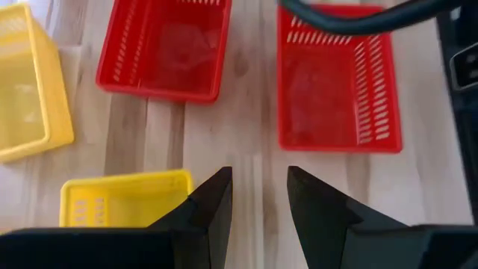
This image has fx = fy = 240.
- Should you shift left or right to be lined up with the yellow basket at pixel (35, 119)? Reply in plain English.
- Relative to the end effector, the yellow basket at pixel (35, 119) falls on the left.
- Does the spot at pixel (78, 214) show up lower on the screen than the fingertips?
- Yes.
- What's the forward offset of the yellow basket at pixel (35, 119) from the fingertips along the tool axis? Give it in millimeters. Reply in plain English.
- The approach-axis offset between the TCP and the yellow basket at pixel (35, 119) is 170mm.
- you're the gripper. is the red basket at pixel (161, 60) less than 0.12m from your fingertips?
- no
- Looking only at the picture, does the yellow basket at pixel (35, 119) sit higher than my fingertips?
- Yes.
